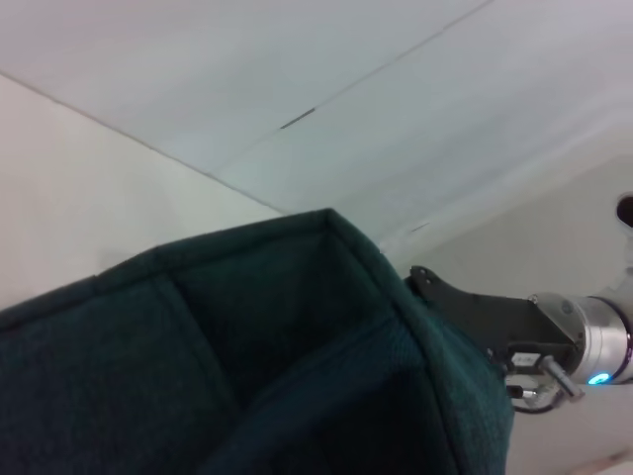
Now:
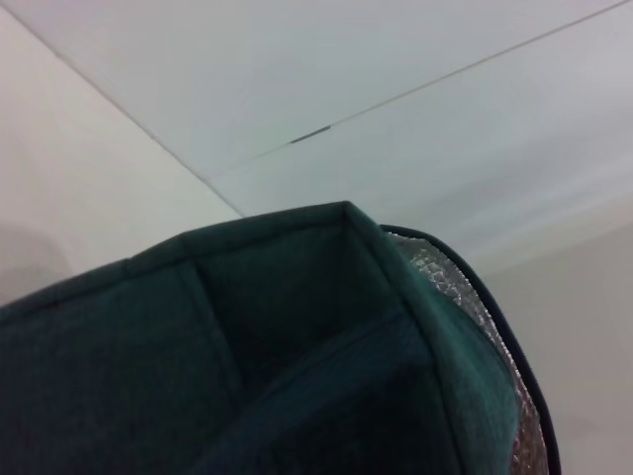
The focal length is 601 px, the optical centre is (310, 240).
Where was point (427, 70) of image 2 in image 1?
[394, 44]
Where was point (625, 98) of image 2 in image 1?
[607, 25]
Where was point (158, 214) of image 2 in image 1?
[169, 217]
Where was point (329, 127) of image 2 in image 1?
[314, 109]
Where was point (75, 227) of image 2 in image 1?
[94, 250]
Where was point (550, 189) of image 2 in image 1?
[555, 118]
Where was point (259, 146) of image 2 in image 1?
[253, 137]
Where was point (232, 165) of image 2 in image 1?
[232, 157]
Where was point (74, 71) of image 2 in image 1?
[72, 110]
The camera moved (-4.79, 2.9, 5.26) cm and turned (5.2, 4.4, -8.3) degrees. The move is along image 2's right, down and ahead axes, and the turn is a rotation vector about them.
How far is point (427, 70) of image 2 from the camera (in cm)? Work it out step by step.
Match in image 1: (394, 44)
Lens distortion: small
With the camera's turn undone = (394, 44) rotated by (-5.2, -4.4, 8.3) degrees = (369, 114)
Parallax in x = 369 − 427 = -58 px
Pixels from centre = 369 − 310 = 59 px
Depth = (focal length × move right − pixels from centre × move ahead) / parallax = (601 × (-4.79) − 59 × 5.26) / (-58) = (-2878.79 − 310.34) / (-58) = -3189.13 / (-58) = 55.0 cm
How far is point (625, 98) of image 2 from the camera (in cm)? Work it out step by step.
Match in image 1: (607, 25)
Lens distortion: small
With the camera's turn undone = (607, 25) rotated by (-5.2, -4.4, 8.3) degrees = (568, 130)
Parallax in x = 568 − 625 = -57 px
Pixels from centre = 568 − 310 = 258 px
Depth = (focal length × move right − pixels from centre × move ahead) / parallax = (601 × (-4.79) − 258 × 5.26) / (-57) = (-2878.79 − 1357.08) / (-57) = -4235.87 / (-57) = 74.3 cm
